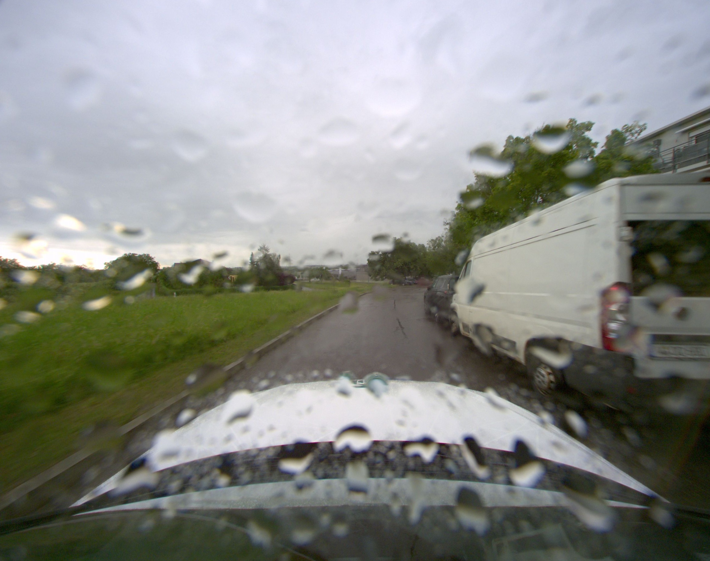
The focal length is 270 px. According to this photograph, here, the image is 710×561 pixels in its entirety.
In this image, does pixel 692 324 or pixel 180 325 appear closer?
pixel 692 324

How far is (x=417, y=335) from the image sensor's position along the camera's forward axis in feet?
24.3

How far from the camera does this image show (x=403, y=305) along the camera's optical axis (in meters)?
15.6

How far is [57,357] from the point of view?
4089mm

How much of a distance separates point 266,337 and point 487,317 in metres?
5.08

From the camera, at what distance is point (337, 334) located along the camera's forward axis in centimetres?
755

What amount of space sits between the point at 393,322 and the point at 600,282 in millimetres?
7418

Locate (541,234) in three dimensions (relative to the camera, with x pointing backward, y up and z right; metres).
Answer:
(-3.38, 0.56, 2.30)

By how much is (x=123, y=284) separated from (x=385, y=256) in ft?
270

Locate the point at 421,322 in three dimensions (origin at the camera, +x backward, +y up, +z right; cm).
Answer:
(-952, -155, 221)

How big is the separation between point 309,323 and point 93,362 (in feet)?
19.7

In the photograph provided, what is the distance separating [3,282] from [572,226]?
10677 centimetres

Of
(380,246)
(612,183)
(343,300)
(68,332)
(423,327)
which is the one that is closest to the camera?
(612,183)

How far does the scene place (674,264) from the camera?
2402mm

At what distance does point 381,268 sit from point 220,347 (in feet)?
134

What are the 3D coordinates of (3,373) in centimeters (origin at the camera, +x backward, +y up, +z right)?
(-312, -109, -419)

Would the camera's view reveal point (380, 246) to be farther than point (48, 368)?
Yes

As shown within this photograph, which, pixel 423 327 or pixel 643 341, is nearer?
pixel 643 341

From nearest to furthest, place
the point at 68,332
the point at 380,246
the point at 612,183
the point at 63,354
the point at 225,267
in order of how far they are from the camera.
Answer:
the point at 612,183 < the point at 63,354 < the point at 68,332 < the point at 380,246 < the point at 225,267

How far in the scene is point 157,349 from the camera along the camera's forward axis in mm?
4560

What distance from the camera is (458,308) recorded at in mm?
6336

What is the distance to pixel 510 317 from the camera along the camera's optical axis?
13.0ft

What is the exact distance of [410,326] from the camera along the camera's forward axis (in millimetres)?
8872
